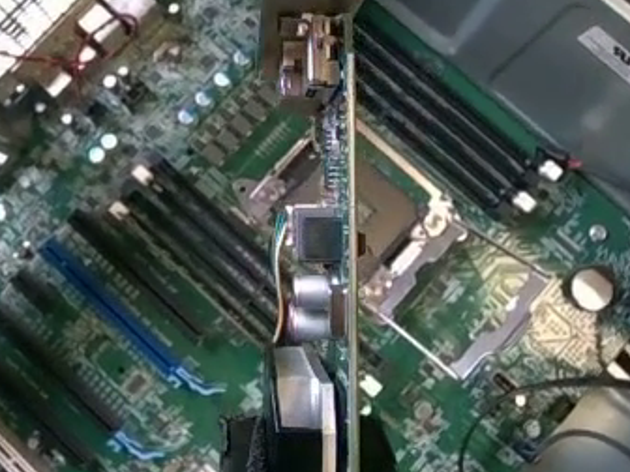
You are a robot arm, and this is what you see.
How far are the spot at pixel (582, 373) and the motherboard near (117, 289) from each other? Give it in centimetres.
Best guess: 23.0 centimetres.
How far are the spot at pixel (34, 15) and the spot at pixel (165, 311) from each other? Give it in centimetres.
Best guess: 15.2 centimetres.
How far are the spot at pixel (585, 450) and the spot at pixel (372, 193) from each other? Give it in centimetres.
Best guess: 16.4 centimetres.
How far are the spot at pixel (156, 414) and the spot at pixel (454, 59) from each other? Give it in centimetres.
Best guess: 23.0 centimetres.
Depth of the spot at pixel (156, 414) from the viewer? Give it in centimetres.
Close to 36.4 centimetres.
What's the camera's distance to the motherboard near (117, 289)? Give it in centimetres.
Roughly 36.5 centimetres.
